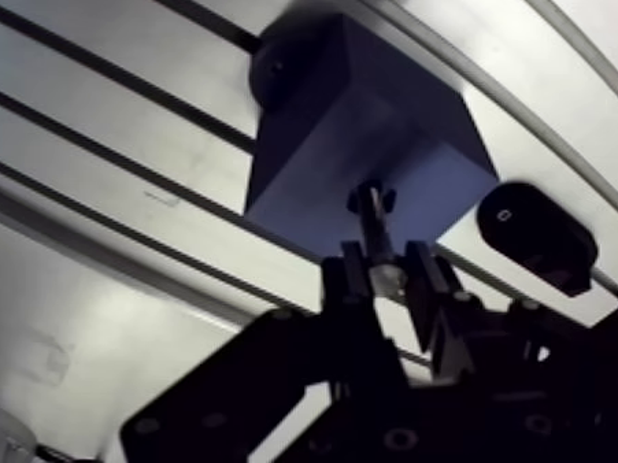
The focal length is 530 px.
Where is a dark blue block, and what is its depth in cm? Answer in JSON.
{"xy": [365, 122], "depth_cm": 18.2}
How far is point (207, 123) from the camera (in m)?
0.271
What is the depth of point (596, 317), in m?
0.364
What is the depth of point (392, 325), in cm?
37.2
